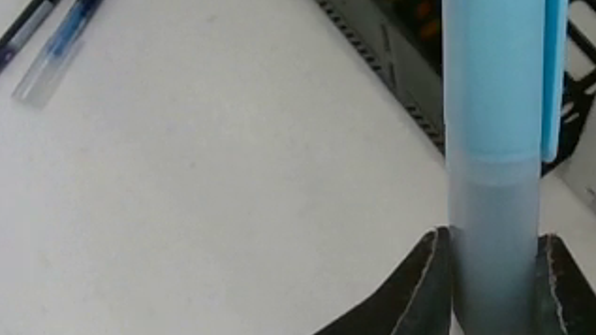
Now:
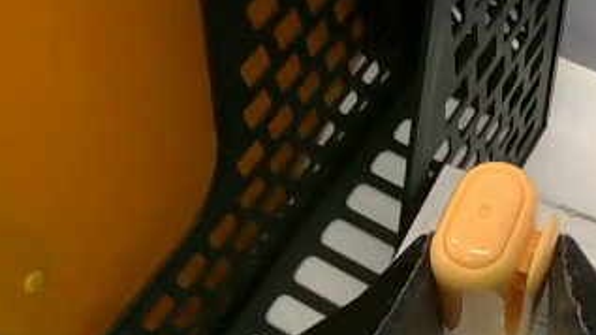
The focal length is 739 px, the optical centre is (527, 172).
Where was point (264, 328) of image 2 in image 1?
hidden
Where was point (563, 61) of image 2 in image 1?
out of view
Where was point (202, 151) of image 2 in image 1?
out of view
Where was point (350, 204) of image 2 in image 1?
out of view
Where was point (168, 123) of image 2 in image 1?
out of view
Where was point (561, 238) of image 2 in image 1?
on the gripper
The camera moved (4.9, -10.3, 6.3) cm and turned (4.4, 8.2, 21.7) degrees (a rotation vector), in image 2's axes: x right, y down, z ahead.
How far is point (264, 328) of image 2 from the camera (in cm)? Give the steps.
Same point in image 1: hidden, so can't triangulate
Depth by eye ≈ 36.2 cm
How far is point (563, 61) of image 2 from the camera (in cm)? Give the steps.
Same point in image 1: out of view, so can't triangulate
Depth by eye ≈ 45.8 cm
